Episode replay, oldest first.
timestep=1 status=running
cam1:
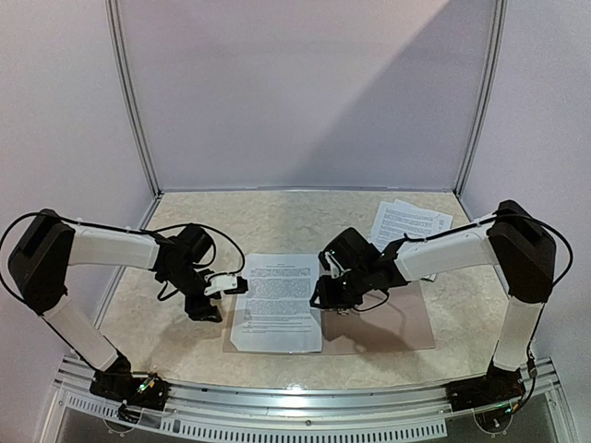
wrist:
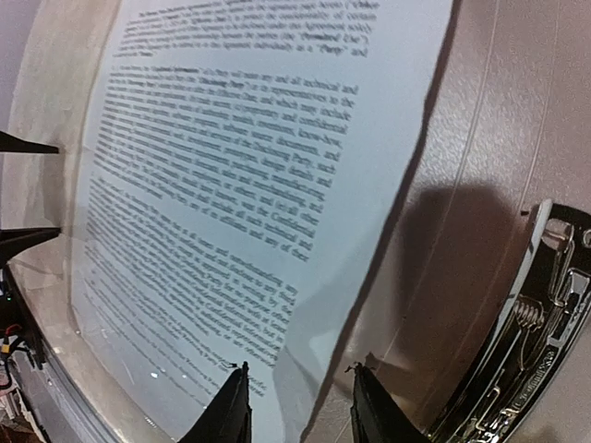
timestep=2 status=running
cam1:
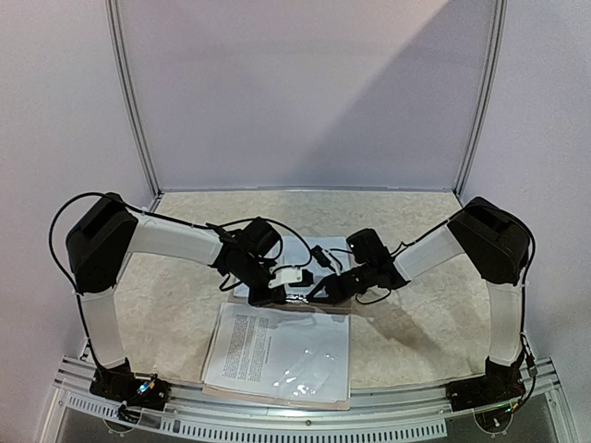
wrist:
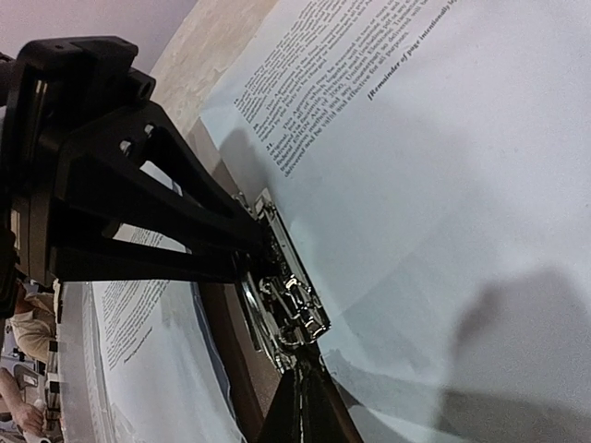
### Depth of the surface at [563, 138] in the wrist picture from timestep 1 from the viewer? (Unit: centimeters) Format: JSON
{"answer_cm": 6.5}

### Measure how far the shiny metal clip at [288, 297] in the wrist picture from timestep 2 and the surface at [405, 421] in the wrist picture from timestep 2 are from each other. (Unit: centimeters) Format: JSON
{"answer_cm": 5.7}

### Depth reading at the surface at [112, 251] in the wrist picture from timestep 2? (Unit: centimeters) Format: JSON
{"answer_cm": 10.2}

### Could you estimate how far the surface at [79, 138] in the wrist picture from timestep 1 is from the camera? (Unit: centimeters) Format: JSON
{"answer_cm": 18.6}

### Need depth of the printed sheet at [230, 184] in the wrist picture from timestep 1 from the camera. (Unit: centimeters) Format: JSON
{"answer_cm": 11.8}

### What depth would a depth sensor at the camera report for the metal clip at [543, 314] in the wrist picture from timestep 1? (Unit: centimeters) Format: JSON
{"answer_cm": 7.0}

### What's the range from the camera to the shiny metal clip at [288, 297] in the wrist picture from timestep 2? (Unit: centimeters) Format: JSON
{"answer_cm": 10.9}

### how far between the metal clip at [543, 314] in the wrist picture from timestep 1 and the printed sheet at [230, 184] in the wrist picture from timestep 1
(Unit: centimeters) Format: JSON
{"answer_cm": 11.6}

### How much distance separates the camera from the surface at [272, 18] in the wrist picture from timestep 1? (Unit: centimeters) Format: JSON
{"answer_cm": 10.5}

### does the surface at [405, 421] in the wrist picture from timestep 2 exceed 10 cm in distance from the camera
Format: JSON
{"answer": false}

